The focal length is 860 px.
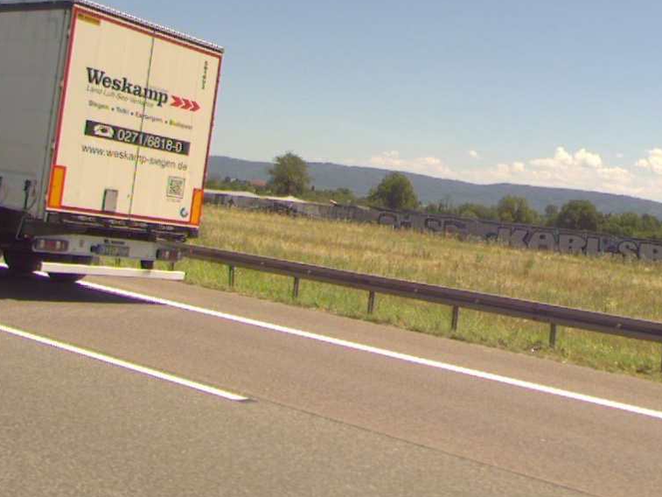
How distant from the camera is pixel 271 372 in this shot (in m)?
9.09

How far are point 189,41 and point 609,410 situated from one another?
7589 mm

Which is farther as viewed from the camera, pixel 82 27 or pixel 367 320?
pixel 367 320

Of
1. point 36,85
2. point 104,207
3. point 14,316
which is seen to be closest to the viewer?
point 14,316

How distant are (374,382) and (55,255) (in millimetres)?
7559

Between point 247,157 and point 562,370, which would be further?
point 247,157

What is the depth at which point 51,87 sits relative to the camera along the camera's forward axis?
499 inches

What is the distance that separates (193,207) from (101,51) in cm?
240

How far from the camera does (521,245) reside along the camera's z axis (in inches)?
2590

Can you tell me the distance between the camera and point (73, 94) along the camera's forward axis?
12274mm

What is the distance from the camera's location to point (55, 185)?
1229cm

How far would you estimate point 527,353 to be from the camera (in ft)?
43.4

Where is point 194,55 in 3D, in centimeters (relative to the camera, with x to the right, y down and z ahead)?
(-183, -260, 1267)

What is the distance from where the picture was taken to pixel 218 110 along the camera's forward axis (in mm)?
13111

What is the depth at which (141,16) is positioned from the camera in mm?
12010

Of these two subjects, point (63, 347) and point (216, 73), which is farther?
point (216, 73)

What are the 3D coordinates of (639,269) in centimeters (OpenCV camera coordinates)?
(1997, 132, 5347)

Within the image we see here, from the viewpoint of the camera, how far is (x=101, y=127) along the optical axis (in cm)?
1171

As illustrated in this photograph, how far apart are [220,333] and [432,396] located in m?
3.91

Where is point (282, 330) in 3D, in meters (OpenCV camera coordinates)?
(-0.63, 1.13, 12.74)

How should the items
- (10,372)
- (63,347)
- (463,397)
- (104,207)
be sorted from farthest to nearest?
(104,207)
(63,347)
(463,397)
(10,372)

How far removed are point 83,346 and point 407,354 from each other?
422 centimetres

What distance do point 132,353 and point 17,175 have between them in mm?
4907
